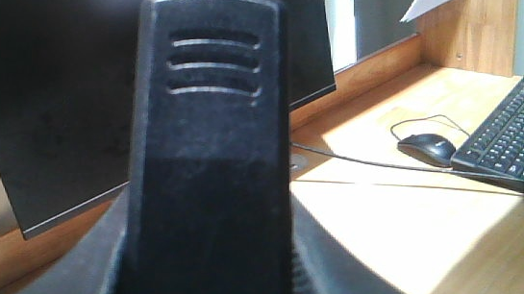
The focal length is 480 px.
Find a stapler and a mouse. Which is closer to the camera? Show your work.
Stapler: at (210, 129), depth ≈ 9.7 cm
Mouse: at (426, 149), depth ≈ 80.0 cm
Compare the depths: 9.7 < 80.0
Closer: stapler
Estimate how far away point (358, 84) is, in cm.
108.1
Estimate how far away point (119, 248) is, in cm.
8.6
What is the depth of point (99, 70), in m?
0.595
